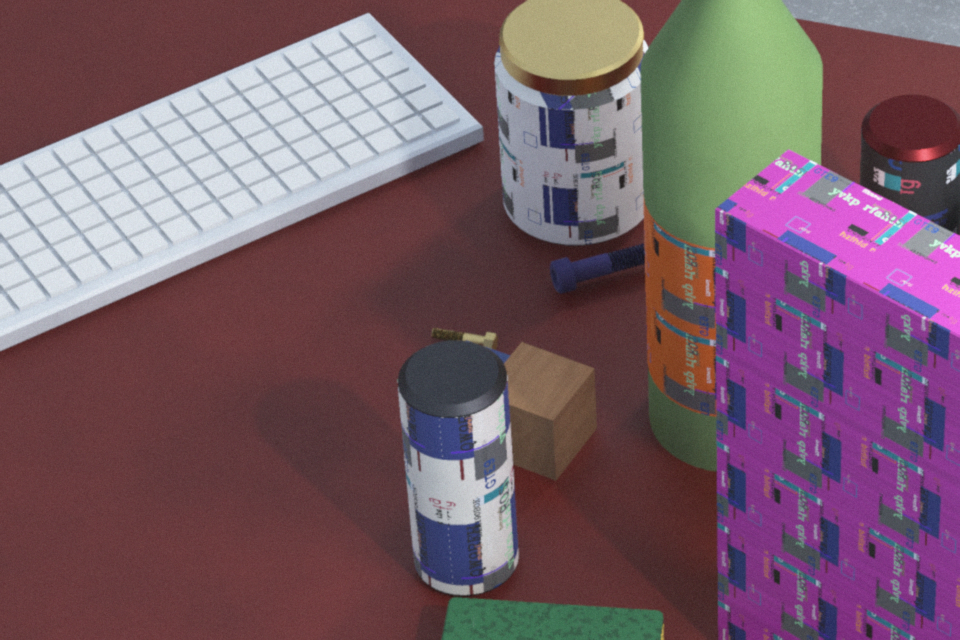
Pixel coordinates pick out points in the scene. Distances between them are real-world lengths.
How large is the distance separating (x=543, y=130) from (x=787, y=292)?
389 millimetres

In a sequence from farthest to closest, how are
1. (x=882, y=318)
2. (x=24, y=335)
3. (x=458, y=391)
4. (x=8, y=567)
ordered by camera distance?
1. (x=24, y=335)
2. (x=8, y=567)
3. (x=458, y=391)
4. (x=882, y=318)

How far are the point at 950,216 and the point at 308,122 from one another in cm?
39.8

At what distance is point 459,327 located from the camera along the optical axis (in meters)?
1.920

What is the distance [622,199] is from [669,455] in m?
0.173

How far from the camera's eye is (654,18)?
6.926 feet

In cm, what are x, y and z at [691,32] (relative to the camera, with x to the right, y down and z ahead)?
(10.0, -13.6, 166.8)

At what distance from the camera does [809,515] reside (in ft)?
5.320

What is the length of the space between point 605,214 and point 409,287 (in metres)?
0.115

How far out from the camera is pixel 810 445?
159.1 cm

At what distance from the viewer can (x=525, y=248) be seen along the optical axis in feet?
6.447

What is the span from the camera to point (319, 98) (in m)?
2.045

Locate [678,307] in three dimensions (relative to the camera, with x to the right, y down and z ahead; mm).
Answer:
(99, -6, 1763)

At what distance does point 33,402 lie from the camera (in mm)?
1894

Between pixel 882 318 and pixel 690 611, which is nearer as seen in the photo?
pixel 882 318

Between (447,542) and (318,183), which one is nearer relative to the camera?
(447,542)

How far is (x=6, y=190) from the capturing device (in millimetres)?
2001
